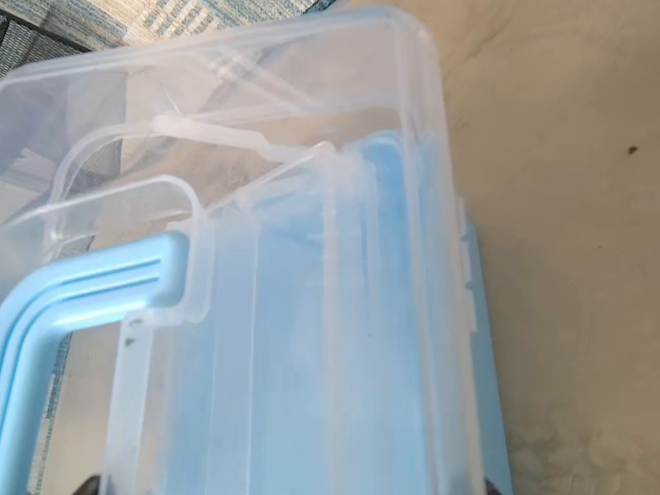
- Which is nearer to the camera, would you say: pixel (536,91) or pixel (645,156)?
= pixel (645,156)
- Do you think pixel (644,258) or pixel (527,162) is closer to the camera?
= pixel (644,258)
- Tell me the distance from the camera to pixel (502,424). Give it in millimetres.
= 191
- depth of pixel (522,466)
Give it in millimetres.
= 182
- What's the range from the camera to pixel (448,2) (millimetres)?
= 276
